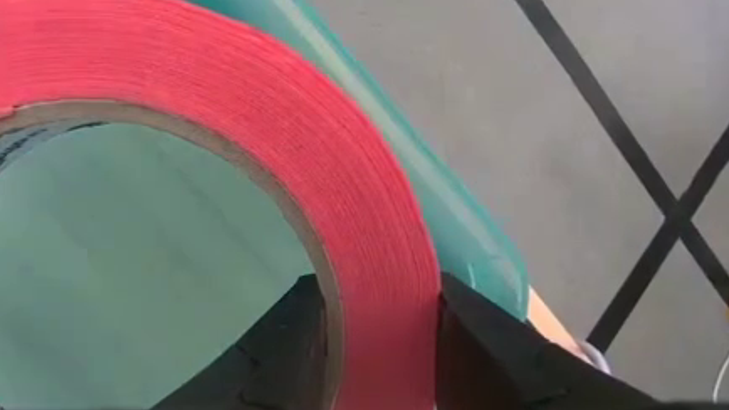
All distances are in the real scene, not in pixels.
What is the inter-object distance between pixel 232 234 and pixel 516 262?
0.304 feet

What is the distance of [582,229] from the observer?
54.68 inches

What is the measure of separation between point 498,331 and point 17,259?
0.15m

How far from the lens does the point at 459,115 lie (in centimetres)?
124.9

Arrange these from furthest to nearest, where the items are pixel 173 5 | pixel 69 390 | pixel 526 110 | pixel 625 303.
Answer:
pixel 625 303 → pixel 526 110 → pixel 69 390 → pixel 173 5

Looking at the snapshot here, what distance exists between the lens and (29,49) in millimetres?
84

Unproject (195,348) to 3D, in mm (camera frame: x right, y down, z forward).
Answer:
(-56, 48, 177)

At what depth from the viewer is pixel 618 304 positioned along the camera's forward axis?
142.2cm

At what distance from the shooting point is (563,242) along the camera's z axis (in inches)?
53.50

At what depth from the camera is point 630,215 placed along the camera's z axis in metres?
1.47

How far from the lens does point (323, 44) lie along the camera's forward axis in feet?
0.45

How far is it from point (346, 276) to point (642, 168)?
1.59 meters

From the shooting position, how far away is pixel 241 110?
3.51 inches

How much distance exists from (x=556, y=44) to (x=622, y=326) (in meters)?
0.73

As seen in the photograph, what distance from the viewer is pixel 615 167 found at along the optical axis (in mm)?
1452

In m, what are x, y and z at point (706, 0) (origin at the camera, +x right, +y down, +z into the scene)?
(1.000, -0.599, 1.662)

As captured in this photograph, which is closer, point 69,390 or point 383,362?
point 383,362

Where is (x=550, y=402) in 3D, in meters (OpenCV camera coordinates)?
(0.020, 0.022, 0.061)

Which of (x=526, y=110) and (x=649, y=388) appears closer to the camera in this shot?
(x=526, y=110)

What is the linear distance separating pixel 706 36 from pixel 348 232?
6.265 ft

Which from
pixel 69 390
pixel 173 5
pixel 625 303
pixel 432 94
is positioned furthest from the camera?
pixel 625 303

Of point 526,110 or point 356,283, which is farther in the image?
point 526,110

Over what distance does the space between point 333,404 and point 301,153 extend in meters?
0.04
